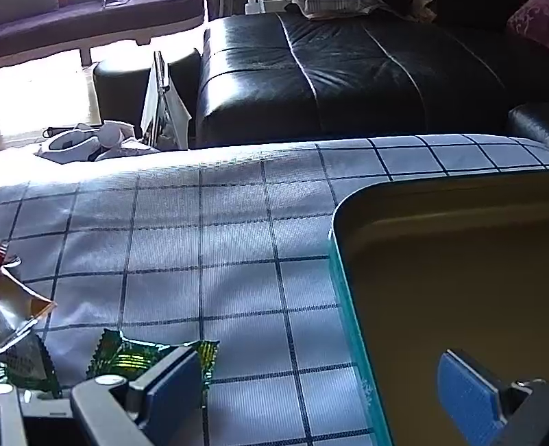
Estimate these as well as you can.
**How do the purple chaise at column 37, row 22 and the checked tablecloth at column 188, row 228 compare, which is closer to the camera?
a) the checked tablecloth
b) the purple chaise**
a

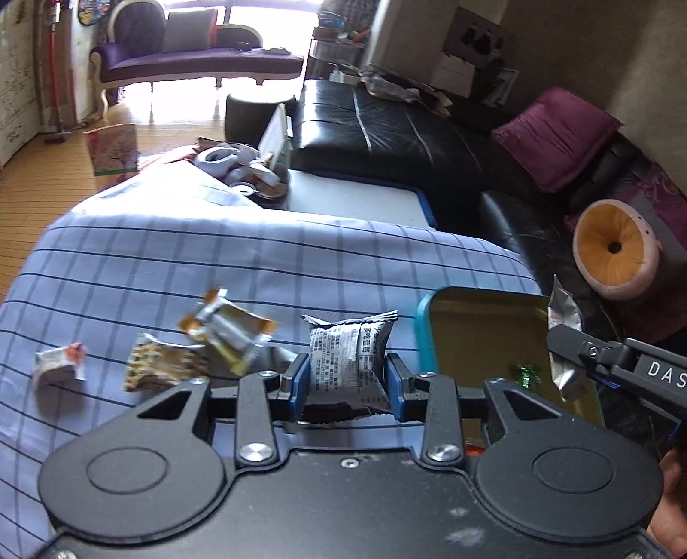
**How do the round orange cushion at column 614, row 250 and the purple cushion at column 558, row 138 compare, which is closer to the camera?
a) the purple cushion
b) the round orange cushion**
b

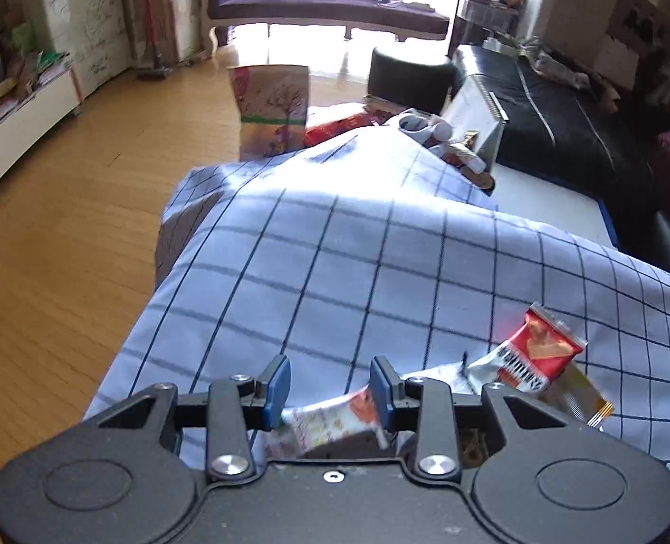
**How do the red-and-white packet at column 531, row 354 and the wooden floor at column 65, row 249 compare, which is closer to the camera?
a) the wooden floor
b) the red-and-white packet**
b

